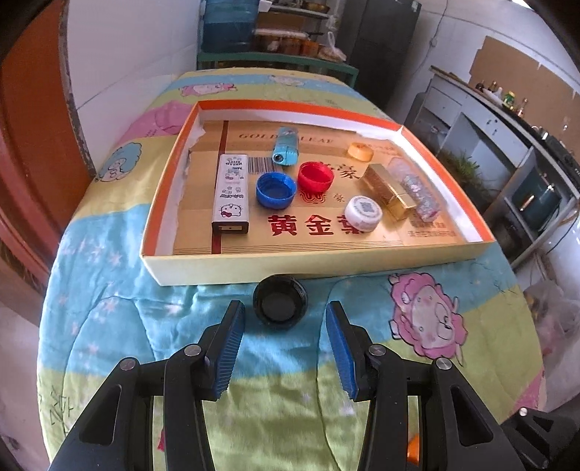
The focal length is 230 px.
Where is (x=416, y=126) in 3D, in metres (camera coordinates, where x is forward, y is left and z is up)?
(1.331, -0.914, 0.804)

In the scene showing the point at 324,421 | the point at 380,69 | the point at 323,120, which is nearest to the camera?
the point at 324,421

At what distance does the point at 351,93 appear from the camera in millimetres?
502

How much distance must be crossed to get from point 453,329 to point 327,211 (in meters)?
0.140

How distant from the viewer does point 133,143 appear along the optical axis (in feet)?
0.687

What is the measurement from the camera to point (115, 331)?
0.095 metres

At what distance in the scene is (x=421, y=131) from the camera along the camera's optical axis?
1.319 meters

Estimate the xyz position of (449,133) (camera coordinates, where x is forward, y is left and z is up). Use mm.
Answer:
(1037, -972, 637)

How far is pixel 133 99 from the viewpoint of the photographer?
24.7 centimetres

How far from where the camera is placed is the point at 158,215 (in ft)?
0.398

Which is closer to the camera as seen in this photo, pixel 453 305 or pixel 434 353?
pixel 434 353

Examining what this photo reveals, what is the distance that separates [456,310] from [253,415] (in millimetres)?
168

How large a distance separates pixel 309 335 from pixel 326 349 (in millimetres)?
13

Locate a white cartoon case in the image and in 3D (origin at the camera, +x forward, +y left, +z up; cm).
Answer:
[232, 190], at (15.8, 4.1, 3.2)

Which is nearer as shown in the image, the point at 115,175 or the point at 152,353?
the point at 152,353

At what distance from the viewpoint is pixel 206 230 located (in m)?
0.149

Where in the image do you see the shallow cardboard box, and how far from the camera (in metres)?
(291, 266), 0.121 metres

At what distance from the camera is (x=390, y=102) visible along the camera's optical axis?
1976mm

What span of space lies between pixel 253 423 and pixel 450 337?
14.8 cm

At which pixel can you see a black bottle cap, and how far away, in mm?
[280, 306], 119 mm
